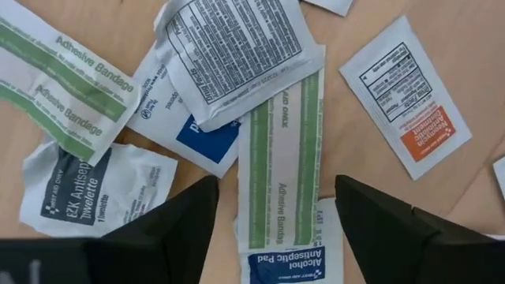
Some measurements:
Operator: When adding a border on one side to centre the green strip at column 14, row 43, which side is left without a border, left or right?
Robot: Right.
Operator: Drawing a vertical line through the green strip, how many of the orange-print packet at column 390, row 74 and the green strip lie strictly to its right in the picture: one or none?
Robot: One.
